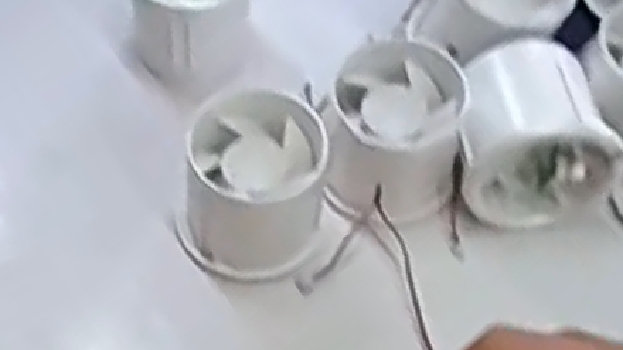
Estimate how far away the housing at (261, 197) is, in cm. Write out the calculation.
Opposite edges: (251, 88), (251, 282)
True span ≈ 7.3 cm
Span in the image = 282 - 88 = 194 px
Focal length ≈ 1000 px
Depth = focal length · true span / span in the image = 1000 · 7.3 / 194 = 37.6 cm
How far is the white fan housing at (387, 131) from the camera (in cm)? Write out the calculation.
Opposite edges: (395, 38), (395, 223)
True span ≈ 7.1 cm
Span in the image = 223 - 38 = 185 px
Depth = focal length · true span / span in the image = 1000 · 7.1 / 185 = 38.4 cm
